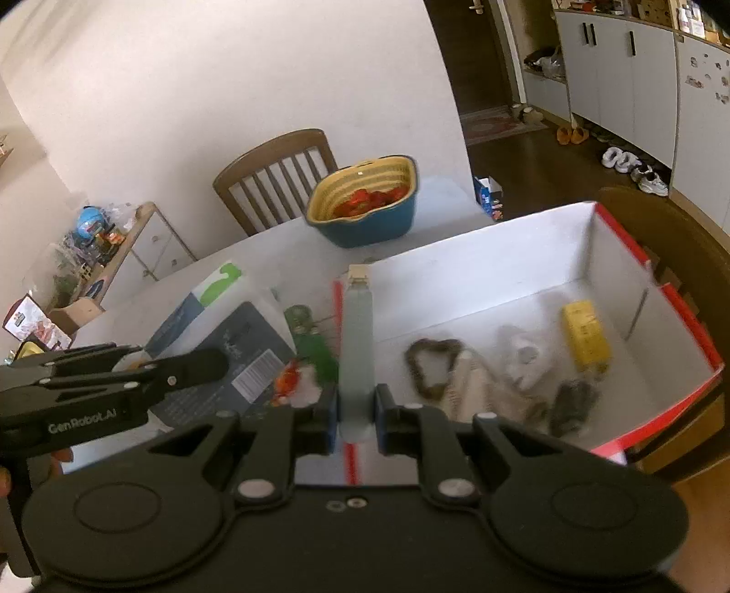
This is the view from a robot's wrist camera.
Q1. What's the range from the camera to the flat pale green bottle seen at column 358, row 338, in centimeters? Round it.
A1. 14 cm

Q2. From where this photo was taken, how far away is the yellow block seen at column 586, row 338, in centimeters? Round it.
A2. 27 cm

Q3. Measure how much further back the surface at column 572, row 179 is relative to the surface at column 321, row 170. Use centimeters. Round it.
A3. 42 cm

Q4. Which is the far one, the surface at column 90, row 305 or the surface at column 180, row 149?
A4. The surface at column 180, row 149

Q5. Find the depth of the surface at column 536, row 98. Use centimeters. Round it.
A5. 211 cm

